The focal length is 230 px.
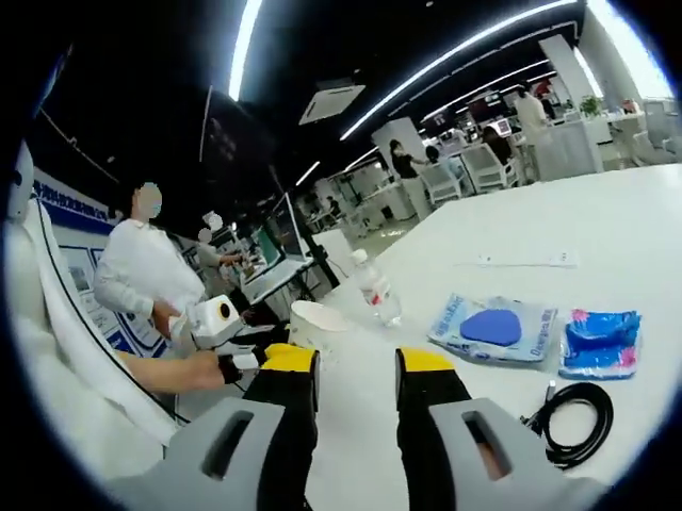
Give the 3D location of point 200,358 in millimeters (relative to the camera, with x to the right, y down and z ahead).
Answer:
(-226, 163, 249)

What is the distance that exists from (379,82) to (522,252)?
4010 millimetres

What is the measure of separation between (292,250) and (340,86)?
2.995 metres

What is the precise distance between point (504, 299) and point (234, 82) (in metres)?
2.430

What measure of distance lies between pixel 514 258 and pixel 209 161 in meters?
1.200

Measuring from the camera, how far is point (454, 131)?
300.6 centimetres

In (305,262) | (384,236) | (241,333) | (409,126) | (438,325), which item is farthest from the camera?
(409,126)

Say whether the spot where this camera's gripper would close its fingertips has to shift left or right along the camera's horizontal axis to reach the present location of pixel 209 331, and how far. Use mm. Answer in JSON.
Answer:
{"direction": "left", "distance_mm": 205}

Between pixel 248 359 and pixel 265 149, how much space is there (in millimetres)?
620

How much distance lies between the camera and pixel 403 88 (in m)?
3.587

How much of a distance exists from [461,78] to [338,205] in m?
4.558

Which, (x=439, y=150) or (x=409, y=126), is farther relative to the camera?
(x=409, y=126)

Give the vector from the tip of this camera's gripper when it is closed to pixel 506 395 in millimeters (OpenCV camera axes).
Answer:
(181, 128, 59)

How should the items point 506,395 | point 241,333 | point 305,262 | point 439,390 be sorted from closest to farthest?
point 439,390
point 506,395
point 241,333
point 305,262

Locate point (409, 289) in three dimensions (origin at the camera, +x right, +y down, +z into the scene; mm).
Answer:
(149, 105, 570)

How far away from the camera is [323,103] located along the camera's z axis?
9.749 feet

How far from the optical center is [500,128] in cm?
238.7

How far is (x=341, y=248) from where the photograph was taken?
2393 mm

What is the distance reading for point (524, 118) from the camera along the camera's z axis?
5.280 feet

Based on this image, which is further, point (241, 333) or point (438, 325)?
point (438, 325)

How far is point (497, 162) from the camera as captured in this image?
200.3 cm

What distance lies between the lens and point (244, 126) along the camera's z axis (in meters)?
0.572

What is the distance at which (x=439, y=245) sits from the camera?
0.725 metres

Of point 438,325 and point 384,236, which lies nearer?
point 438,325

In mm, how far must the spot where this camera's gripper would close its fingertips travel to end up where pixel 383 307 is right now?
328

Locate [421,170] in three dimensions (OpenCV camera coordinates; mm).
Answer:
(984, -1126, 2992)

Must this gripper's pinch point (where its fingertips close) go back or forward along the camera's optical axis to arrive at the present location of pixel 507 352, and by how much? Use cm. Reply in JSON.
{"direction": "forward", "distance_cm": 10.1}
